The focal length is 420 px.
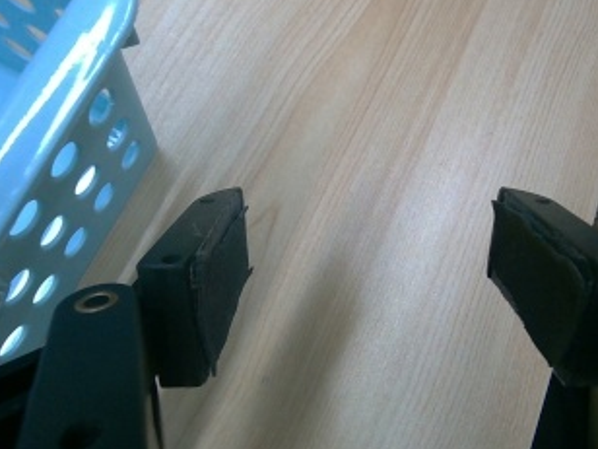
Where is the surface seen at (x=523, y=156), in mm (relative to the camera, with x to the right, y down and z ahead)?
(98, -30, 174)

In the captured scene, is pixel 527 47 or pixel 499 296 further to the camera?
pixel 527 47

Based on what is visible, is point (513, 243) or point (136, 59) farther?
point (136, 59)

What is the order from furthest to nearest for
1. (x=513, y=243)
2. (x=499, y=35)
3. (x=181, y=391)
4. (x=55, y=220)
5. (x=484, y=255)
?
(x=499, y=35), (x=484, y=255), (x=181, y=391), (x=55, y=220), (x=513, y=243)

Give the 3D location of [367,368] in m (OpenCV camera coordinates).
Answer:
(0.025, 0.052, 0.150)

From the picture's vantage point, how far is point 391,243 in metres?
0.161

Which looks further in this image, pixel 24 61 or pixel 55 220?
pixel 24 61

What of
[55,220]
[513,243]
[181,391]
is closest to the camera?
[513,243]

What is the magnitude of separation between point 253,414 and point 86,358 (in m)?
0.094

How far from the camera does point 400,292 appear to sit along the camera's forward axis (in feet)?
0.514

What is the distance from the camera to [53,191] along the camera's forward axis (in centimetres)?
10.4

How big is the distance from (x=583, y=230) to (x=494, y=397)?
0.100 metres

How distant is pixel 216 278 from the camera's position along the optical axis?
8.5 centimetres

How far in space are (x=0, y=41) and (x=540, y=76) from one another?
0.210 meters

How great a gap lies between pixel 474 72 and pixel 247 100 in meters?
0.101

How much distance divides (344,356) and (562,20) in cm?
19.0

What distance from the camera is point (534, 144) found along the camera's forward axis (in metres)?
0.176

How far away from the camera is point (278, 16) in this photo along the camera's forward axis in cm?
17.7

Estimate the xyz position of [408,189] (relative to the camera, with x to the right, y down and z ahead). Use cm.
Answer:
(4.4, -1.4, 16.6)

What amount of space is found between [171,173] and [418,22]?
0.125 metres

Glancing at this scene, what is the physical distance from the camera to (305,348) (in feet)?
0.491

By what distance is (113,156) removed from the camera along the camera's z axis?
0.125 meters

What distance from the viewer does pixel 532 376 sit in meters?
0.154
